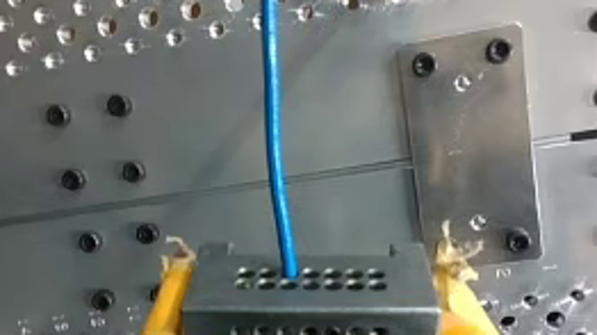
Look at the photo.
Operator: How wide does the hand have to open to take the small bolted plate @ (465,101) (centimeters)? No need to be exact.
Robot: Approx. 5 centimeters
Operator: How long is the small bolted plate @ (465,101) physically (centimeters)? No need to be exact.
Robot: Approx. 10 centimeters
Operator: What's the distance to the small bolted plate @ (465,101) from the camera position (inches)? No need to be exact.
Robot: Approx. 11 inches
